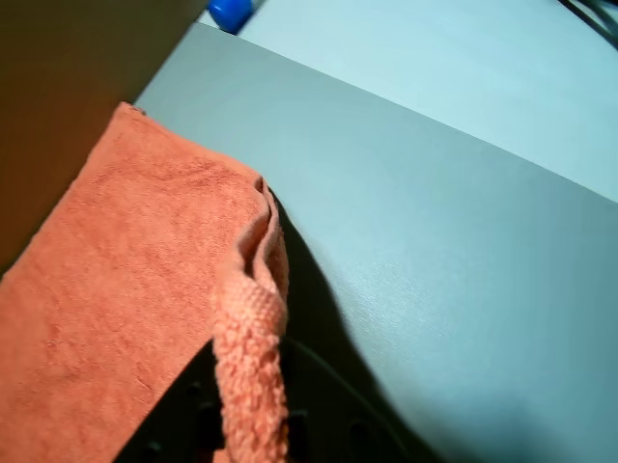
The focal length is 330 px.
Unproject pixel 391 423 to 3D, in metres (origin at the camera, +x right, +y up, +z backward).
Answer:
(0.055, -0.086, -0.169)

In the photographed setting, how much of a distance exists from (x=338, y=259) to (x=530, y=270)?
0.095 m

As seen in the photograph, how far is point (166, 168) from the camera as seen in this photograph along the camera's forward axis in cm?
25.9

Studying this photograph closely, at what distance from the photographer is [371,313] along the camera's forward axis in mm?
186

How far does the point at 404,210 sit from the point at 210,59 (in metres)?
0.203

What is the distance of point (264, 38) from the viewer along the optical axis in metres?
0.263

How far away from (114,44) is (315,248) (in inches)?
8.82

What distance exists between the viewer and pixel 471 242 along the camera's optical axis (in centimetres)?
17.8

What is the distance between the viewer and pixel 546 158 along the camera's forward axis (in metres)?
0.175

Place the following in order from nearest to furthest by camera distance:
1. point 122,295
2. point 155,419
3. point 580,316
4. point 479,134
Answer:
point 155,419 → point 580,316 → point 479,134 → point 122,295

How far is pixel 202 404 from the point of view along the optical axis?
88 mm

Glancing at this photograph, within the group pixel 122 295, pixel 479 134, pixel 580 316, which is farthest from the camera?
pixel 122 295

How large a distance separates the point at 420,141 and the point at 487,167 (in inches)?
1.54

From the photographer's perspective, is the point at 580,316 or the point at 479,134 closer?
the point at 580,316

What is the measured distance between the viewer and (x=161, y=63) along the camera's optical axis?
0.959 feet

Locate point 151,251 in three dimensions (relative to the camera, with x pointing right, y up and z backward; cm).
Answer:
(-9.5, 0.2, -24.4)

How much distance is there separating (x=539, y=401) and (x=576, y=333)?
0.036m

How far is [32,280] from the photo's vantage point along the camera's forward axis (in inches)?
10.94

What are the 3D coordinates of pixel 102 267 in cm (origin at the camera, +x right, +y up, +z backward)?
(-13.6, -1.1, -25.5)

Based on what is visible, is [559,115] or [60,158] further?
[60,158]

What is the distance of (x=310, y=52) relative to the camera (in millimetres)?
244

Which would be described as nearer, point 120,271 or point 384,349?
point 384,349

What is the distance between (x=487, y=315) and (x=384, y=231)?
66 millimetres
